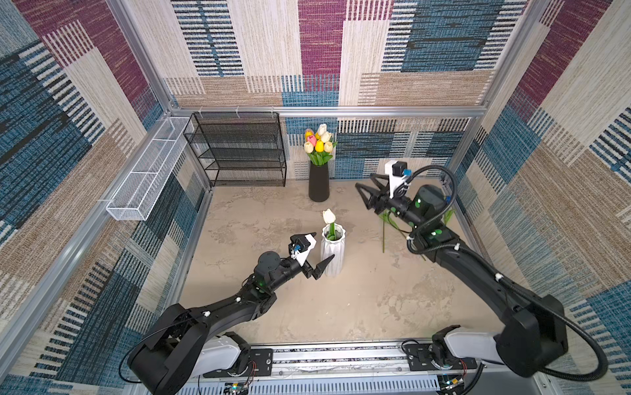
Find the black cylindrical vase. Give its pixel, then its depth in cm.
(319, 176), 108.0 cm
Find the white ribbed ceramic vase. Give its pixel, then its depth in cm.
(335, 248), 77.0 cm
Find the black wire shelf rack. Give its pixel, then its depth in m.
(257, 157), 1.172 m
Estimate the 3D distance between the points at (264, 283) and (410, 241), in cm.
38.0
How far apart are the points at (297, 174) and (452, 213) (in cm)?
74.0
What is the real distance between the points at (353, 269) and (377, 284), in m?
0.10
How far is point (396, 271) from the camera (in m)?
0.94
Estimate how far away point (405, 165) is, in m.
0.61
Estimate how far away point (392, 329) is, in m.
0.81
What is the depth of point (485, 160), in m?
1.00
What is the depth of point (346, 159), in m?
1.20
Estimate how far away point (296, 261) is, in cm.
70.6
